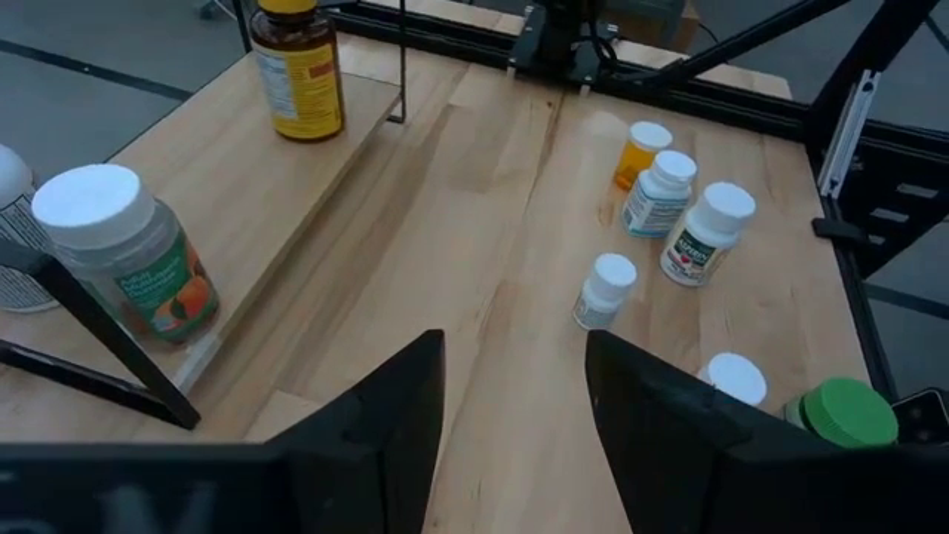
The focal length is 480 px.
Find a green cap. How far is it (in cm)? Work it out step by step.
Position in the image: (851, 417)
Edge pixels: (805, 413), (893, 413)
Span in the image = 893 - 805 = 88 px
Actual span ≈ 5.1 cm
Depth = focal length × actual span / span in the image = 480 × 5.1 / 88 = 27.8 cm
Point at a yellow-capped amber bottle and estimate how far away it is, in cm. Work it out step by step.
Position in the image: (291, 31)
Edge pixels: (261, 74), (336, 64)
Span in the image = √((336 - 261)² + (74 - 64)²) = 76 px
Actual span ≈ 6.6 cm
Depth = focal length × actual span / span in the image = 480 × 6.6 / 76 = 41.7 cm
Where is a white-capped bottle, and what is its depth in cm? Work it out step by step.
Position in the image: (657, 200)
Edge pixels: (639, 236), (681, 153)
Span in the image = √((681 - 639)² + (236 - 153)²) = 93 px
Actual span ≈ 9.2 cm
Depth = focal length × actual span / span in the image = 480 × 9.2 / 93 = 47.5 cm
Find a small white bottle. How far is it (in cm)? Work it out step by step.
Position in the image: (608, 284)
Edge pixels: (584, 282), (622, 302)
Span in the image = √((622 - 584)² + (302 - 282)²) = 43 px
Actual span ≈ 3.4 cm
Depth = focal length × actual span / span in the image = 480 × 3.4 / 43 = 38.0 cm
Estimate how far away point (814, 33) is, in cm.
267.5
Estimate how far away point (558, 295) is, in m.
0.452
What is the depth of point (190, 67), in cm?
236.3
